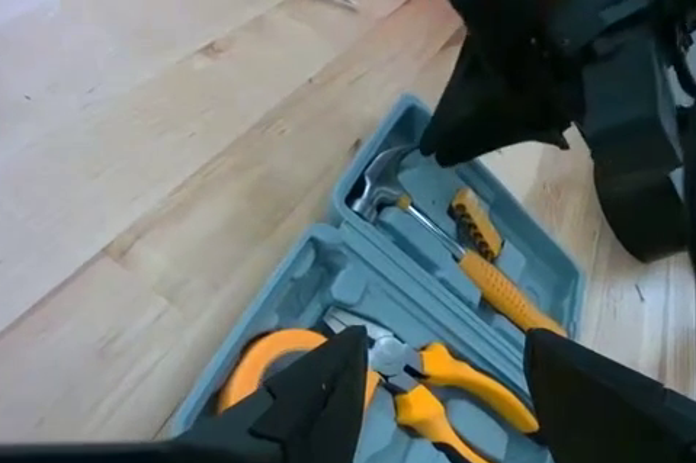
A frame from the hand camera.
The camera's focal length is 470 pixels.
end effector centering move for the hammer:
left 3.1 cm and up 0.2 cm
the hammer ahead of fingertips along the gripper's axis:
17.2 cm
